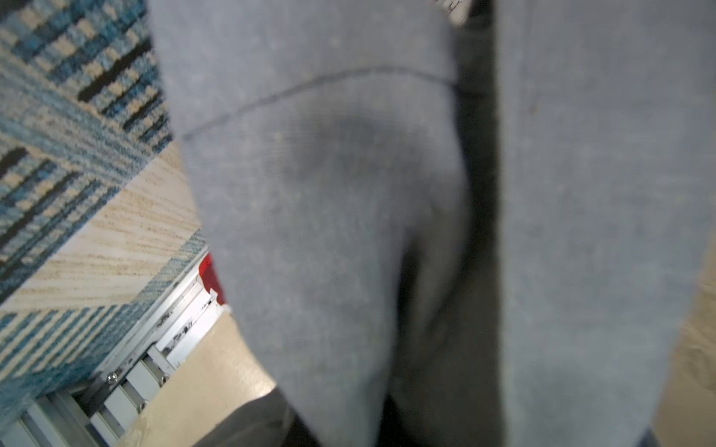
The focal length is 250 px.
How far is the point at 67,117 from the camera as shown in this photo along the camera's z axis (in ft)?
0.458

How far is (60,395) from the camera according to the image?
265 millimetres

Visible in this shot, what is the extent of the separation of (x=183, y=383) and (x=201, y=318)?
5.9cm

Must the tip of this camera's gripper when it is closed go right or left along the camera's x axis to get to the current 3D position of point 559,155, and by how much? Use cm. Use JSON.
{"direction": "right", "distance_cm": 4.2}

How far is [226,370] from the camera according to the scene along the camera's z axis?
25.0 cm

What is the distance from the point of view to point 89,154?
6.26 inches

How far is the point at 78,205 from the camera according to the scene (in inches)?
6.79

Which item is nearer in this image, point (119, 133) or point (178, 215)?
point (119, 133)

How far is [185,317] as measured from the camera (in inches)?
11.46

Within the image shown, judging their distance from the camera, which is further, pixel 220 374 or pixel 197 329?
pixel 197 329

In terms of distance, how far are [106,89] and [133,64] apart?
2.1cm

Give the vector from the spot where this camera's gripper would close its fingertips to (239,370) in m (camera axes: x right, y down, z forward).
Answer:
(-0.104, 0.094, 0.156)

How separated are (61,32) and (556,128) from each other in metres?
0.201

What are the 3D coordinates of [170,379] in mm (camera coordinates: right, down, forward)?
(-172, 153, 250)

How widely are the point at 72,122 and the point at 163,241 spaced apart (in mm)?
145

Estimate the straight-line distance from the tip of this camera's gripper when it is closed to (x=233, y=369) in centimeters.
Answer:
21.2

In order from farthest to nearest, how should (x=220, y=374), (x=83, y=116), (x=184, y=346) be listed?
(x=184, y=346), (x=220, y=374), (x=83, y=116)

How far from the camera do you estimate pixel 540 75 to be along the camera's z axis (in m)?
0.047

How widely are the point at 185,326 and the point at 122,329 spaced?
3.13 inches

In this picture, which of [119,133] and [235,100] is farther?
[119,133]

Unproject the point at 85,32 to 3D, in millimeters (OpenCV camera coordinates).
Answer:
(-130, -87, 125)

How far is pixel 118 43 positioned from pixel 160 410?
0.293 m

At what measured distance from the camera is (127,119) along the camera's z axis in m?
0.166

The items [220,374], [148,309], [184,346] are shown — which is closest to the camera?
[220,374]

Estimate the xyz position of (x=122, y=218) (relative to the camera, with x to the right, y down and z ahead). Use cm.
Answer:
(-18.2, 0.2, 20.6)

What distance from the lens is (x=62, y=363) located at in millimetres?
249

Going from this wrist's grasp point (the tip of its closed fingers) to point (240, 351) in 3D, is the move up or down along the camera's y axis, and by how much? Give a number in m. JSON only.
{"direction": "down", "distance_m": 0.078}
